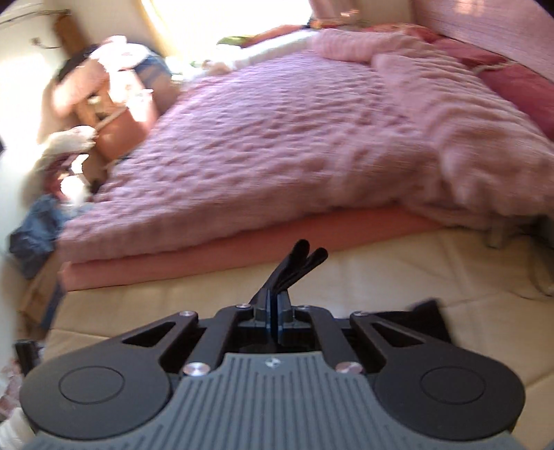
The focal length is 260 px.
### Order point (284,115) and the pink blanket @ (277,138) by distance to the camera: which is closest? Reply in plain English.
The nearer one is the pink blanket @ (277,138).

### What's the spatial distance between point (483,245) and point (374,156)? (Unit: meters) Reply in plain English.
Estimated: 0.260 m.

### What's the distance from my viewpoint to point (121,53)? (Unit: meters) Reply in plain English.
Looks like 1.284 m.

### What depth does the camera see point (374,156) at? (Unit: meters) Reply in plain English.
About 0.439 m.

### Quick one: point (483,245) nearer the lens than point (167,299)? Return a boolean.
True

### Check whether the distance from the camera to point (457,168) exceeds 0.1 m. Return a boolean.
True

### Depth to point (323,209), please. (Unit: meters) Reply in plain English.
The depth is 0.491 m.

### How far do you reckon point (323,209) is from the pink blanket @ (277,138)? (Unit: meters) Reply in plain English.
Somewhere around 0.316 m.

